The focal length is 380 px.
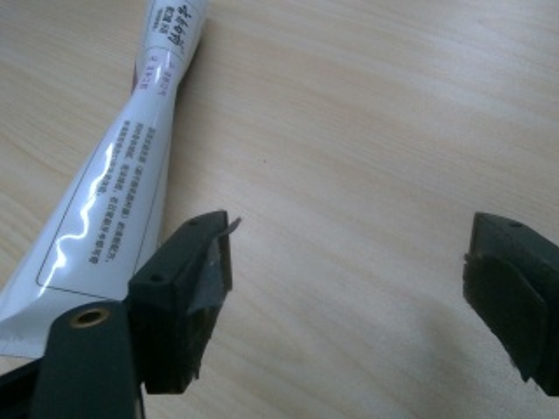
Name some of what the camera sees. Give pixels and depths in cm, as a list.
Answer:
- toothpaste tube (119,184): 13.2 cm

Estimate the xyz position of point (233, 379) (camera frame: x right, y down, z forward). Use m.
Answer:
(-0.015, 0.055, 0.124)

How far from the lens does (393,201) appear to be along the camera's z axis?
14.7cm

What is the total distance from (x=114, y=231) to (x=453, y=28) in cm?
19.0

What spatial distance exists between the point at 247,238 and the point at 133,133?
0.183 ft

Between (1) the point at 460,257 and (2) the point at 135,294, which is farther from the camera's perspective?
(1) the point at 460,257

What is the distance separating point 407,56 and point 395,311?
13.1 centimetres

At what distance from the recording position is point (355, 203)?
0.490ft

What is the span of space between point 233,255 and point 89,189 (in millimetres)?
53

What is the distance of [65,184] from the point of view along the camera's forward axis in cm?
17.9

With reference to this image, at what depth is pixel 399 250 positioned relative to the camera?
0.14 meters

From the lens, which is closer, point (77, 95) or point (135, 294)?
point (135, 294)

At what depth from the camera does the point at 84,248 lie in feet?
0.40

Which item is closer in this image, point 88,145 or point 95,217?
point 95,217

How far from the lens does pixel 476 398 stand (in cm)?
10.8

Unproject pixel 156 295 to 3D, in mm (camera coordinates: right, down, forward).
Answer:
(-20, 14, 64)

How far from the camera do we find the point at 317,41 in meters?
0.20

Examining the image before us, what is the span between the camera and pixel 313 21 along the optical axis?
0.21 metres
